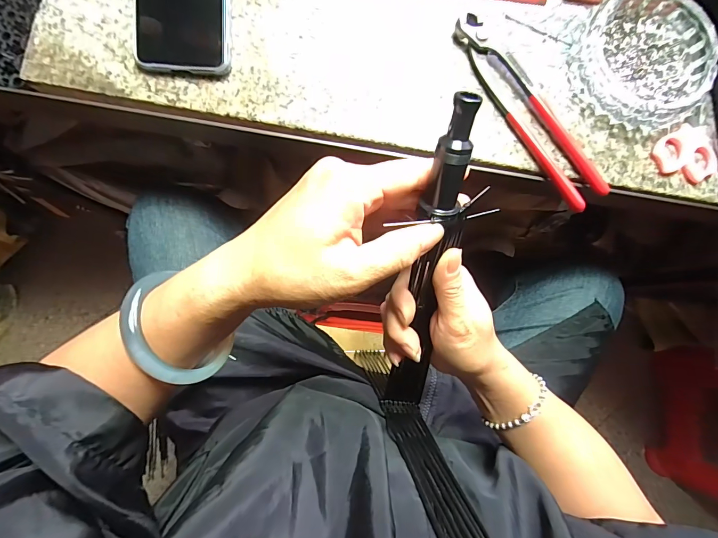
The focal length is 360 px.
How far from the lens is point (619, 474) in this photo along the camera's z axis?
0.920ft

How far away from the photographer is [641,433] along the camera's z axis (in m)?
1.057

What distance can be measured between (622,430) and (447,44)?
1.251m

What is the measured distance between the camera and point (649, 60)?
31.7 centimetres

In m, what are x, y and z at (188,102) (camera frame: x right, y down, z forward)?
(-0.140, -0.139, 0.310)

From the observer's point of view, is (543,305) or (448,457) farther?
(543,305)

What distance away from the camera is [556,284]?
1.542ft

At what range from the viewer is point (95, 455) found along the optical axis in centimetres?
20.6

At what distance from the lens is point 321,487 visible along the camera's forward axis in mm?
201

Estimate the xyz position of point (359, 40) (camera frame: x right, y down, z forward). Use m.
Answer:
(0.002, -0.204, 0.322)

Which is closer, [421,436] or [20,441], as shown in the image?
[20,441]

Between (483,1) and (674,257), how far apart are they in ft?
3.330

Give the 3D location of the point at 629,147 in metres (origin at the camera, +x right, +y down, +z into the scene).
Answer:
(0.253, -0.114, 0.318)

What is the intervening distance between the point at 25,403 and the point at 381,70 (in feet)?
1.099

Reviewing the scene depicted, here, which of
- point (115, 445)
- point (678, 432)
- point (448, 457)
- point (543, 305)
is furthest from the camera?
point (678, 432)

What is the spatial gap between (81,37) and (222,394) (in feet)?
1.168

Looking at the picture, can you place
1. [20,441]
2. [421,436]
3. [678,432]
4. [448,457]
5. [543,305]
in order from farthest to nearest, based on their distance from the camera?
[678,432], [543,305], [421,436], [448,457], [20,441]

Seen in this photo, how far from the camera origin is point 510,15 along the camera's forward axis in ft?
1.078

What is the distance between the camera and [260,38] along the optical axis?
1.047 ft

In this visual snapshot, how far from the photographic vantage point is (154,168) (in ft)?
2.749

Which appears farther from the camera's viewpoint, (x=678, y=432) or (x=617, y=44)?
(x=678, y=432)

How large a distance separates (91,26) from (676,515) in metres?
1.695

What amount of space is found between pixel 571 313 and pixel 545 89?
27.0cm
